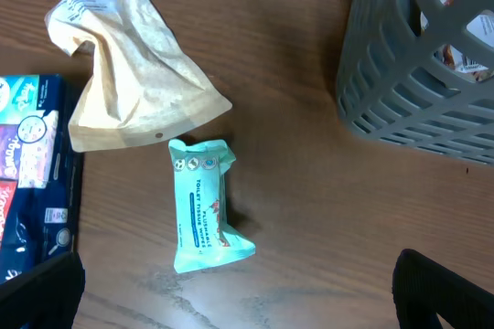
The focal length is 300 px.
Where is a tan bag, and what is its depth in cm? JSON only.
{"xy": [151, 97], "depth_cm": 30.0}
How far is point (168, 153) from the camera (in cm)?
32.2
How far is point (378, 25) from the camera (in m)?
0.159
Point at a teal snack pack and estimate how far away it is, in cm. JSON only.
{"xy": [212, 246], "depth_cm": 26.0}
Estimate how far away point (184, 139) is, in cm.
32.2
